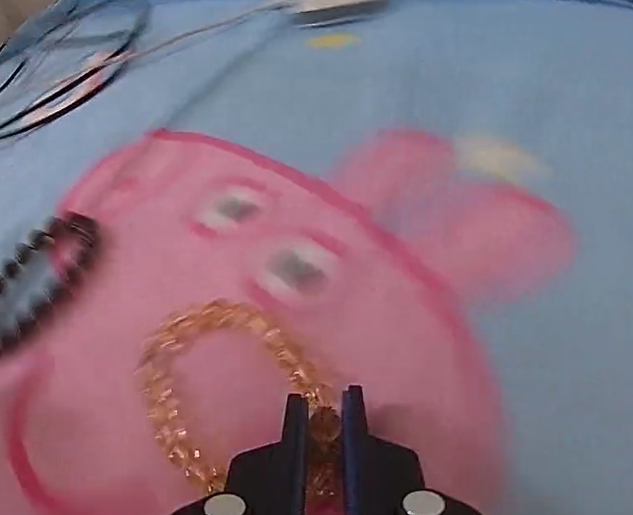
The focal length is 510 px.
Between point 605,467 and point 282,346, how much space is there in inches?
3.62

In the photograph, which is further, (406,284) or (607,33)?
(607,33)

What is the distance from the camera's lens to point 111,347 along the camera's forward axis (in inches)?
6.14

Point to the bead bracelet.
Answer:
(35, 283)

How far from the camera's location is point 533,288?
137mm

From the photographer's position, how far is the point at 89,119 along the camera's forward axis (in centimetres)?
28.6

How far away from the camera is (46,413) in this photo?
5.62 inches

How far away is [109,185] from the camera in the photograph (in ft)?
0.735

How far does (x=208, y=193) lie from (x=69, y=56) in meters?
0.313

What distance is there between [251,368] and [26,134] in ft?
0.887

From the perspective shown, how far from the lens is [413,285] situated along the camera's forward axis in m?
0.147

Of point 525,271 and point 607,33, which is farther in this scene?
point 607,33

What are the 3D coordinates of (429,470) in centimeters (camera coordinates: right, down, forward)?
(2.6, 4.9, 10.9)

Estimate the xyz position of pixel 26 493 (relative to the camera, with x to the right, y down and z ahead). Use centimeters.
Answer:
(-8.8, 7.0, 12.4)

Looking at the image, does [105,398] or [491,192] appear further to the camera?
[491,192]

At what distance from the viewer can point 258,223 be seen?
18.0 cm

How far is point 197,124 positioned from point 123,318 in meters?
0.118

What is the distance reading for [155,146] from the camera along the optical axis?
239 millimetres
